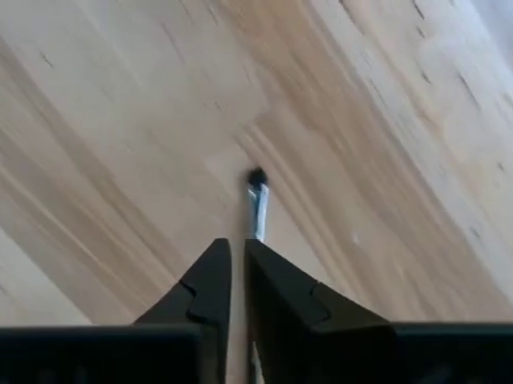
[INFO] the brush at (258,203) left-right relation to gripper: Right.
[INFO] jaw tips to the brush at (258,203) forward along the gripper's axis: 5.0 centimetres.
